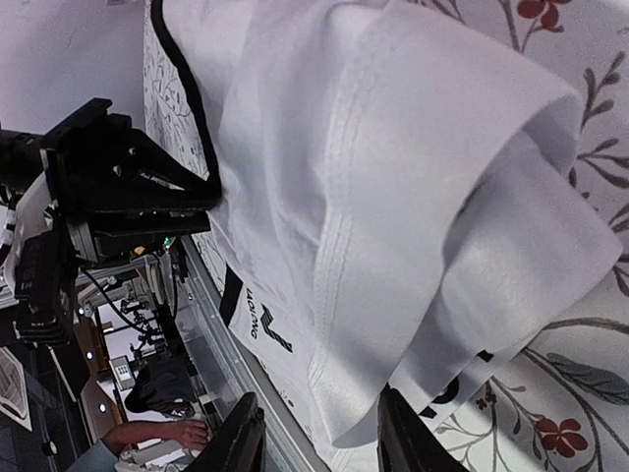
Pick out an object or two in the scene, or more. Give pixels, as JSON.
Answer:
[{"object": "underwear", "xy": [413, 197]}]

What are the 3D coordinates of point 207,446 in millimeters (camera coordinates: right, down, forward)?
(-25, 48, 63)

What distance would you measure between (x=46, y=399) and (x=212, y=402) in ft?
15.884

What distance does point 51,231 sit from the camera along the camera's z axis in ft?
0.421

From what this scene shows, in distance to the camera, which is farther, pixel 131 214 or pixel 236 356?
pixel 236 356

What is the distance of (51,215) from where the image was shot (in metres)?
0.155

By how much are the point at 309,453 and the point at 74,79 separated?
0.630m

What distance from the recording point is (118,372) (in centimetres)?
291.9

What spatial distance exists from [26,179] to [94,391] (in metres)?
4.886

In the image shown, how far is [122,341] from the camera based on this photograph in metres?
3.422

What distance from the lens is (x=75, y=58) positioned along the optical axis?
0.402 metres

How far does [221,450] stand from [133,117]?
0.617 m

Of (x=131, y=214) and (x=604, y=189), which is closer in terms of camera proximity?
(x=604, y=189)

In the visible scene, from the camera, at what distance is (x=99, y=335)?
356.4cm

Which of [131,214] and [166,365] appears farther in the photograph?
[166,365]

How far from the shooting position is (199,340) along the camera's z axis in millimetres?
523

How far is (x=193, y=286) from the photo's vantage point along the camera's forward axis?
424 mm

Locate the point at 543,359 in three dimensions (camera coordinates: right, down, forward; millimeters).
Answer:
(55, 31, 65)
